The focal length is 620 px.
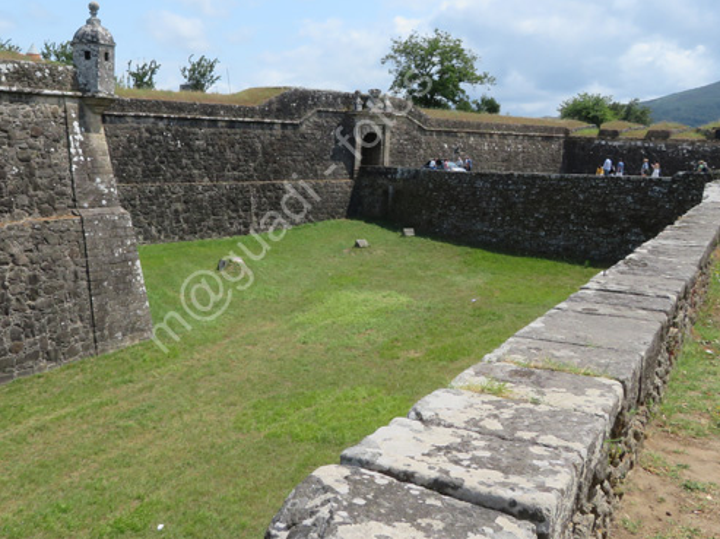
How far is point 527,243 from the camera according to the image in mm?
18618

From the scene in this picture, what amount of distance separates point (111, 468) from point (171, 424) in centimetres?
115

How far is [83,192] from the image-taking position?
34.5 feet

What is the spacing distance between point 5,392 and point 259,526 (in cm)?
539

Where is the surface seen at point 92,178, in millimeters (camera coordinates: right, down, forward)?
(-4819, -1626, 10698)

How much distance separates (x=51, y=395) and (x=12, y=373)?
36.0 inches

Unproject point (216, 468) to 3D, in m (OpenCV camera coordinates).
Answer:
(-1.54, 2.11, 6.69)

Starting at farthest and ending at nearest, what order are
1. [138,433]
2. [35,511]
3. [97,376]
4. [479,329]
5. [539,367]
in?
[479,329] → [97,376] → [138,433] → [35,511] → [539,367]

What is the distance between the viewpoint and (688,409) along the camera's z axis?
394 cm

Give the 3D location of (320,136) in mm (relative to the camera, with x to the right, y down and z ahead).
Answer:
(-1382, -4605, 21236)

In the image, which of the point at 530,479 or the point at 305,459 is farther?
the point at 305,459

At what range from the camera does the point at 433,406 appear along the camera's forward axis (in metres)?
2.71

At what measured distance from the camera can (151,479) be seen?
257 inches

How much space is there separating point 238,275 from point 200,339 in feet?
11.2

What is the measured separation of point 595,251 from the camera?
57.3 ft

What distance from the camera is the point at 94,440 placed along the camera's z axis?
747 centimetres

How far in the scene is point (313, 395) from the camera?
28.0ft

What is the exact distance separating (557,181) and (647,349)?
15.6m

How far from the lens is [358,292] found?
1410cm

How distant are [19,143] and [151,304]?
155 inches

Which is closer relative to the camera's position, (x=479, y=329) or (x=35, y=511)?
(x=35, y=511)

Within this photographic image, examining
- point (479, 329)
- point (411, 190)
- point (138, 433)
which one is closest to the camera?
point (138, 433)

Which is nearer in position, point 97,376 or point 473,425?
point 473,425
